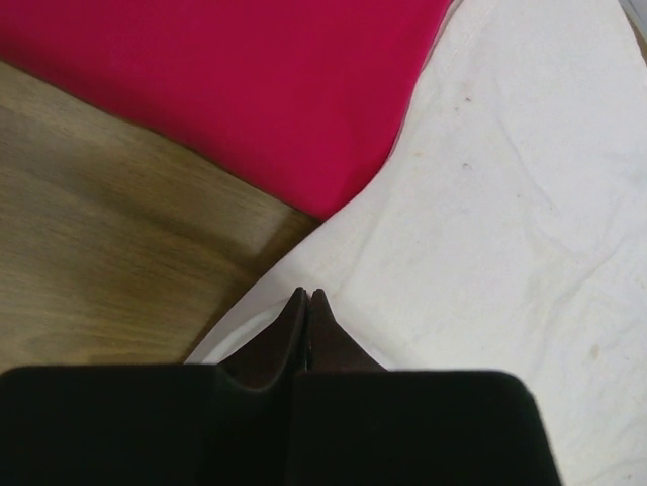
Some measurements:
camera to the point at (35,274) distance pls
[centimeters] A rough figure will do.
Around 15 centimeters
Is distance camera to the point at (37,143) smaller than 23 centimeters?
Yes
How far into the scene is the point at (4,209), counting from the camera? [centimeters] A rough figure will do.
Around 14 centimeters
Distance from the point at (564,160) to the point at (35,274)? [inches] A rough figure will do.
Around 12 inches
